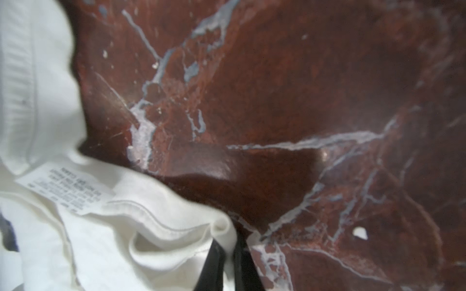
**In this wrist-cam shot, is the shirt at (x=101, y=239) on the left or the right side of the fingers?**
The answer is left.

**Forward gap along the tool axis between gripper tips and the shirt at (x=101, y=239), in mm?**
Approximately 6 millimetres.

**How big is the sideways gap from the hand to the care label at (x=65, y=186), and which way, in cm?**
I'd say 7.2 centimetres to the left.

